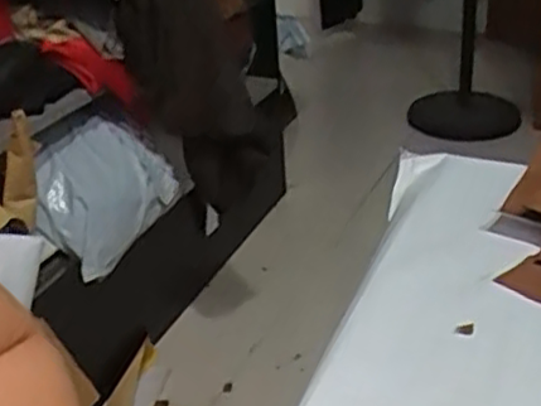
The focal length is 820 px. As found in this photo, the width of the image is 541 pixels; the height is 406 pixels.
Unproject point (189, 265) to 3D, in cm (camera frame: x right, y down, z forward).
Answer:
(-13.9, 10.8, 143.0)

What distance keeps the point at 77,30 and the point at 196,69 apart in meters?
0.173

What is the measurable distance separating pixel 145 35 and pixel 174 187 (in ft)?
0.755

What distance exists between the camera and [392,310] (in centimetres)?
83.9

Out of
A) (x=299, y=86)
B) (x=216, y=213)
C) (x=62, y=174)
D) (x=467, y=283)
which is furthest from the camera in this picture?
(x=299, y=86)

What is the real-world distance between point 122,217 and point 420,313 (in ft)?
1.909

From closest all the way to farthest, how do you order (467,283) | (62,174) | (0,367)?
(0,367) < (467,283) < (62,174)

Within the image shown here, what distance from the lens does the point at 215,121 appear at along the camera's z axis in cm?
123.5

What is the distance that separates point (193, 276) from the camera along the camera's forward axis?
143.9 centimetres

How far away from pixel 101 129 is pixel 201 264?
0.297 metres

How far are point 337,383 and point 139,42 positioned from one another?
57.9cm

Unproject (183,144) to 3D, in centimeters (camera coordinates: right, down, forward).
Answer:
(-13.1, -8.9, 125.4)

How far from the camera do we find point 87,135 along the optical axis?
126.5 centimetres

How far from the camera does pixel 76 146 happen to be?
122.4 centimetres

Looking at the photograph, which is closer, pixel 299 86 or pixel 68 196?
pixel 68 196

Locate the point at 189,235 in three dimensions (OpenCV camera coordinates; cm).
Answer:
(-13.6, 5.4, 140.1)

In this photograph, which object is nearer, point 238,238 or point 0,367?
point 0,367

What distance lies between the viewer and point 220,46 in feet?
3.863

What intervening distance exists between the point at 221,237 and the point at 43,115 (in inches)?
14.57

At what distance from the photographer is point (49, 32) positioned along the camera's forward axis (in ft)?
3.766

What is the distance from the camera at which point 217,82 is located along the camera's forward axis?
120.9 cm

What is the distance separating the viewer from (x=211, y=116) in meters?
1.234

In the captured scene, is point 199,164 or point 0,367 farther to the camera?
point 199,164
